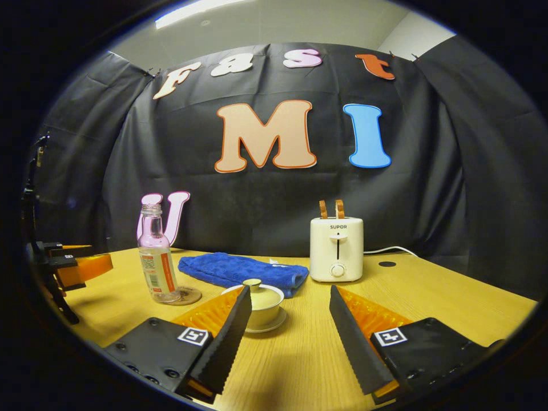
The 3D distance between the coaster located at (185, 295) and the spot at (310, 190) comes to 21.2 inches.
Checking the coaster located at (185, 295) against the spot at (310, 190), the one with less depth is the coaster located at (185, 295).
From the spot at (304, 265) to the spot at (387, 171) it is 19.1 inches.
